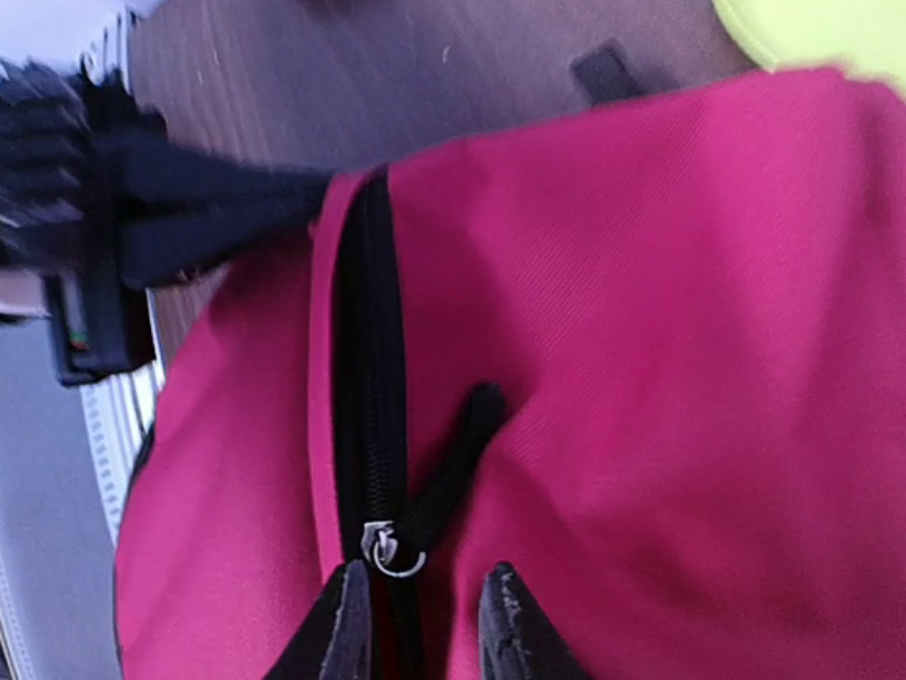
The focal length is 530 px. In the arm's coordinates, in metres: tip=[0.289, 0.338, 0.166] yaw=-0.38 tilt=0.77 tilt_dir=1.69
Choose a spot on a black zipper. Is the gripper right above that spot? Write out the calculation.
Black zipper: at (395, 531)
Going straight down, the gripper lands at: (474, 553)
Error right in the picture ≈ -0.018 m
Error up in the picture ≈ 0.006 m
Picture right, in the arm's axes = (cos(yaw), sin(yaw)) = (cos(-0.38), sin(-0.38)) = (0.929, -0.371)
Picture up, in the arm's axes = (-sin(yaw), cos(yaw)) = (0.371, 0.929)
Move = error right · picture right + error up · picture up = -0.018 · (0.929, -0.371) + 0.006 · (0.371, 0.929) = (-0.014, 0.012) m
Target = tip + move = (0.289, 0.338) + (-0.014, 0.012) = (0.275, 0.350) m
Distance to move = √((-0.014)² + 0.012²) = 0.018 m
Lined up (within 0.02 m)? 0.018 < 0.02, so yes
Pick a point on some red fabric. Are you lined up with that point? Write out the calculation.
Red fabric: at (672, 273)
Going straight down, the gripper lands at: (474, 553)
Error right in the picture ≈ 0.052 m
Error up in the picture ≈ 0.065 m
Picture right, in the arm's axes = (cos(yaw), sin(yaw)) = (cos(-0.38), sin(-0.38)) = (0.929, -0.371)
Picture up, in the arm's axes = (-sin(yaw), cos(yaw)) = (0.371, 0.929)
Move = error right · picture right + error up · picture up = 0.052 · (0.929, -0.371) + 0.065 · (0.371, 0.929) = (0.072, 0.041) m
Target = tip + move = (0.289, 0.338) + (0.072, 0.041) = (0.361, 0.379) m
Distance to move = √(0.072² + 0.041²) = 0.083 m
Lined up (within 0.02 m)? 0.083 ≥ 0.02, so no
